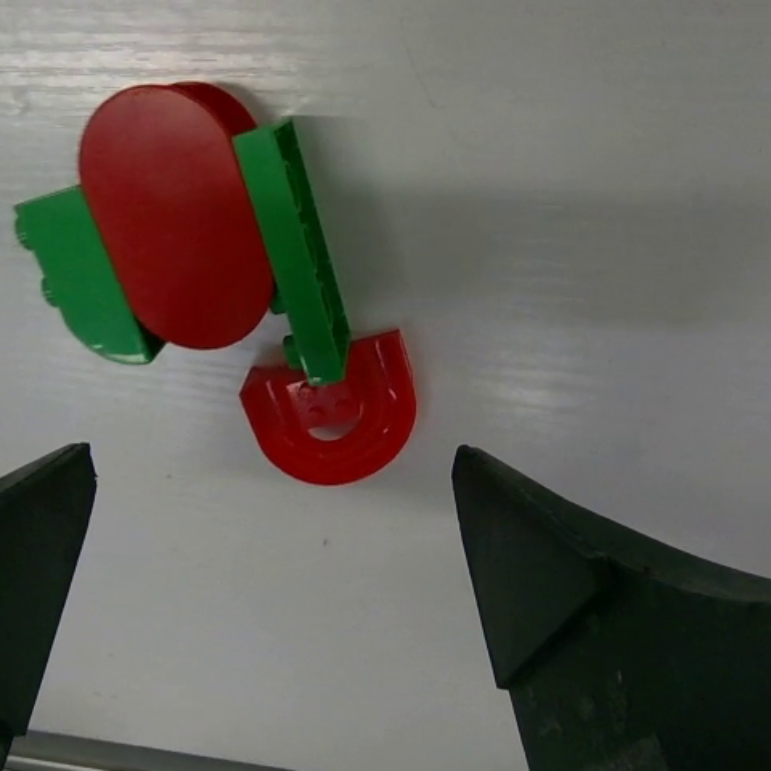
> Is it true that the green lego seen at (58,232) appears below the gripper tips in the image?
No.
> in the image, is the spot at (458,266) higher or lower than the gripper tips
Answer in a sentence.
The spot at (458,266) is higher in the image.
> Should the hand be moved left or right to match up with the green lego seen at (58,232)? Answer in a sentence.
To reach the green lego seen at (58,232), the hand has to go left.
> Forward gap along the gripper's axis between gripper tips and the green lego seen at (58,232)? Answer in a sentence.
Moving straight along its axis, the tool tip reaches the level of the green lego seen at (58,232) after 4.5 cm.
